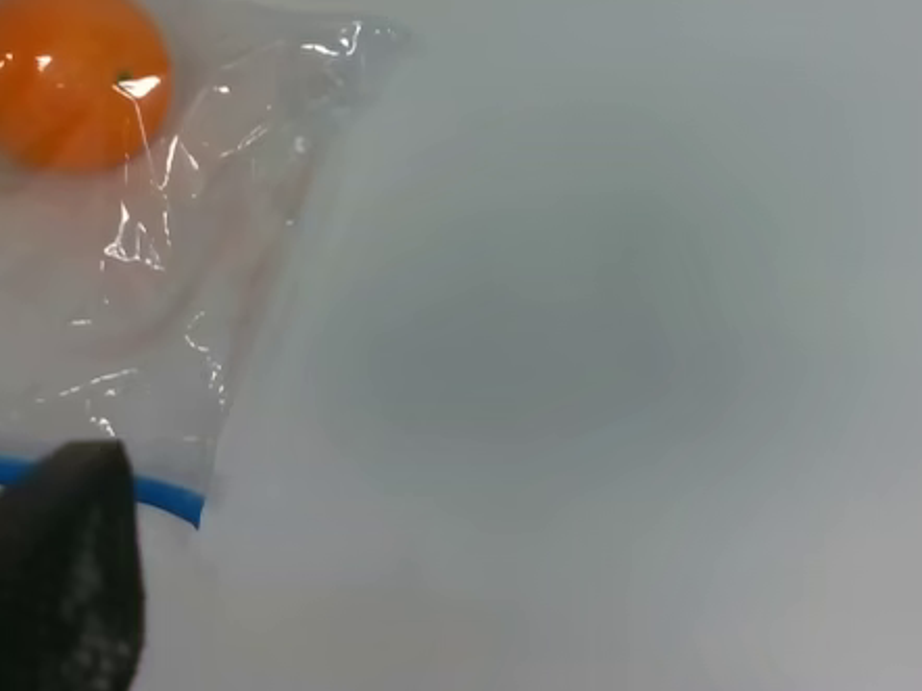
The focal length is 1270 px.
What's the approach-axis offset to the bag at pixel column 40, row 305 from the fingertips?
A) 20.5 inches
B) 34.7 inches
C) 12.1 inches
C)

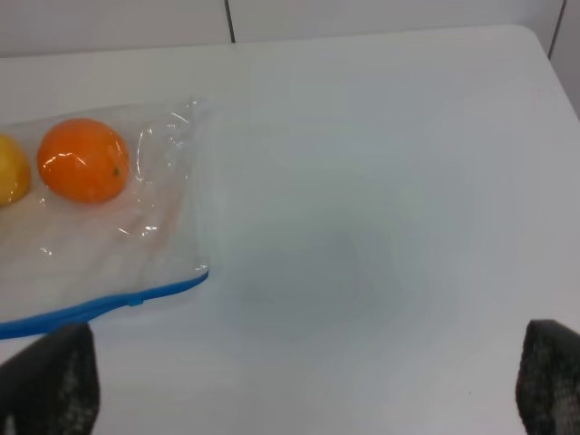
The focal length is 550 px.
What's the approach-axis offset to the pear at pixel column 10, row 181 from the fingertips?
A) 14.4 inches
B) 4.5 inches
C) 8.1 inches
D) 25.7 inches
A)

